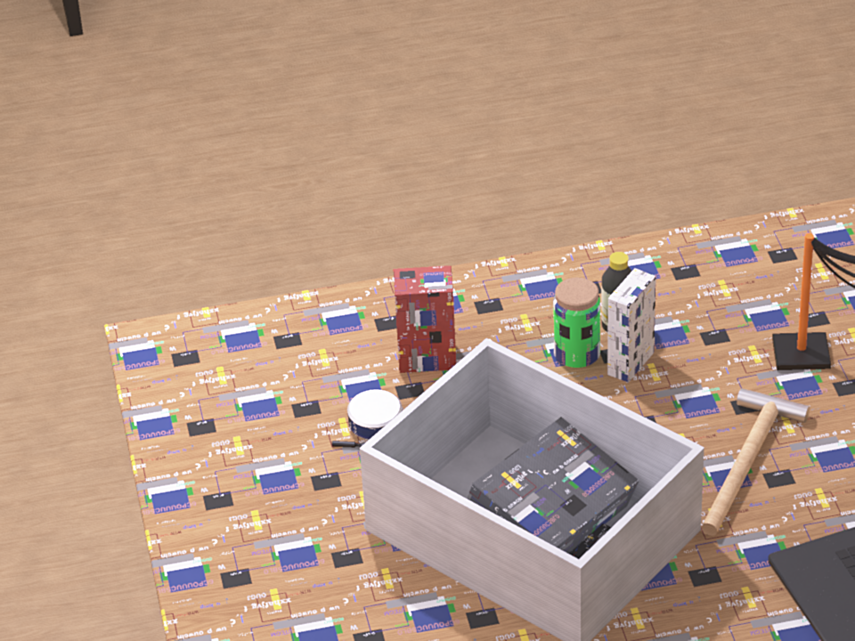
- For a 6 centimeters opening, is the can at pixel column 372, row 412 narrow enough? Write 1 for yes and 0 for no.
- 0
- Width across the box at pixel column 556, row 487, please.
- 17 centimeters
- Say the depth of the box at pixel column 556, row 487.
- 403 centimeters
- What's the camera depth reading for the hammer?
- 418 centimeters
